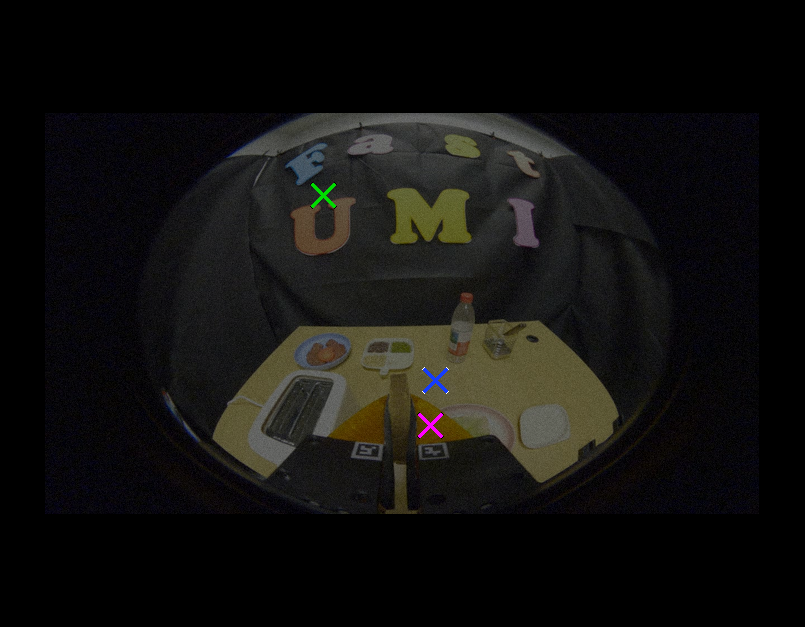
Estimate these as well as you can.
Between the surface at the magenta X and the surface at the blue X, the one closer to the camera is the surface at the magenta X.
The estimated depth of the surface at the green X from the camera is 56.3 centimeters.
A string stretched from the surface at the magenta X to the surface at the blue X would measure 39.9 centimeters.
